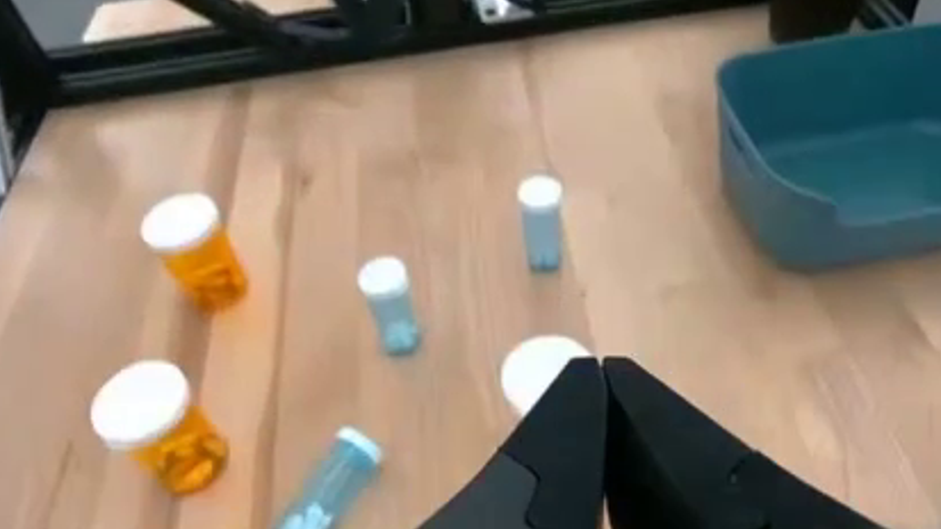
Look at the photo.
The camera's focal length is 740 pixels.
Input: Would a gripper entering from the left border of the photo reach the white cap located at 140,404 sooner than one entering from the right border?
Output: yes
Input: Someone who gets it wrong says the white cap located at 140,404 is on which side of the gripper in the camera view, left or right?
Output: right
